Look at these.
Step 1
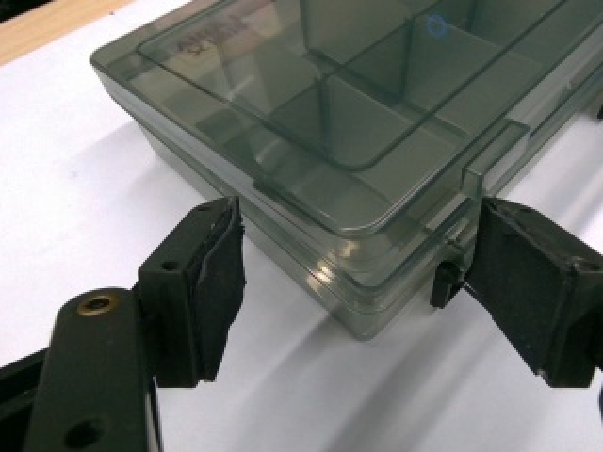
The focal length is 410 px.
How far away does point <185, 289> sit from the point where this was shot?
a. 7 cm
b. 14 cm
a
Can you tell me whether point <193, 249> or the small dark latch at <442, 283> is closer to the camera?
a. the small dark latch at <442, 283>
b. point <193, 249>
b
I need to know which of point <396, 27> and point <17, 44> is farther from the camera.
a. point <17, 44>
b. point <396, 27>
a
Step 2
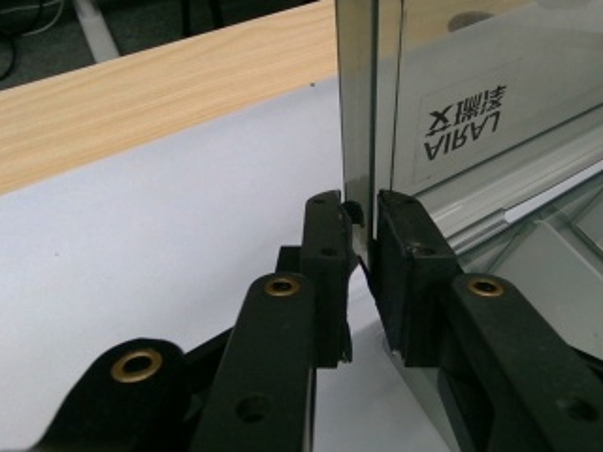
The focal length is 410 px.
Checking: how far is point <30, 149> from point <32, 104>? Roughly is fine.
3 cm
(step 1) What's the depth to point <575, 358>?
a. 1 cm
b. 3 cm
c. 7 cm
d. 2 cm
c
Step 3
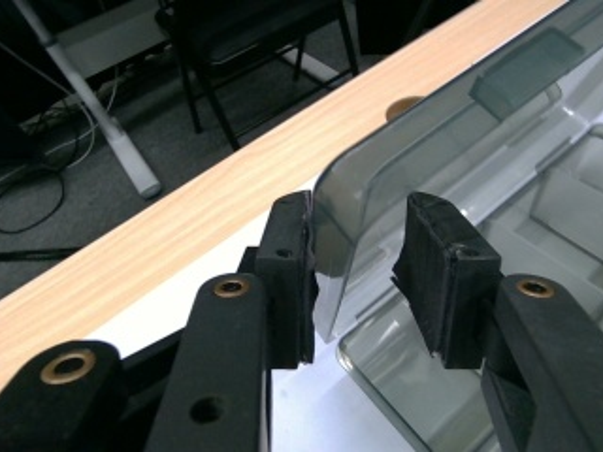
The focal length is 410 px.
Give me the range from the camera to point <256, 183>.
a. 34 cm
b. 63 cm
a
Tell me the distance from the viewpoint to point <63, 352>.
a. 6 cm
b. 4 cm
a
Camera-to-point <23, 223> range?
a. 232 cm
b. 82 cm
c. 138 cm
c
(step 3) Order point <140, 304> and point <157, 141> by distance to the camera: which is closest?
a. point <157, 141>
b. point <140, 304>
b
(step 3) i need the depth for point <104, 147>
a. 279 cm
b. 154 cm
b
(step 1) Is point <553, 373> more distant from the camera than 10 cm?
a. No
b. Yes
a
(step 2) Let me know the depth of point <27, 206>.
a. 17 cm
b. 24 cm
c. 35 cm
a
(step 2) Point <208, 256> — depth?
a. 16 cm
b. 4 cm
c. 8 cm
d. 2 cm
a
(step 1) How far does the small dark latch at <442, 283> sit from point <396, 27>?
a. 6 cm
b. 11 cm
b
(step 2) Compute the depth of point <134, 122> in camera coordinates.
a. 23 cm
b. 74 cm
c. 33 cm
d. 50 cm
a
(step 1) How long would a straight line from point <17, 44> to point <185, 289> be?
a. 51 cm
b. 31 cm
b
